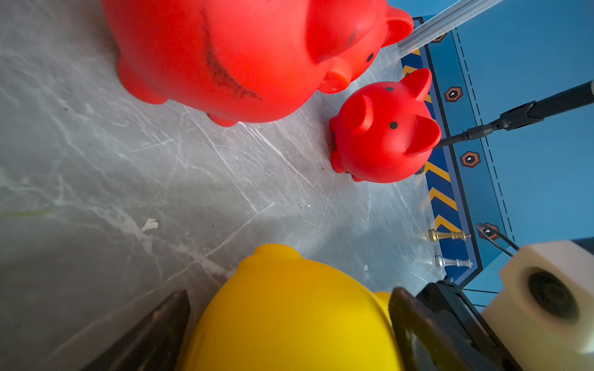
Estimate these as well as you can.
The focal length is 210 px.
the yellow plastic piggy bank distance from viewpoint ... 3.1 inches.
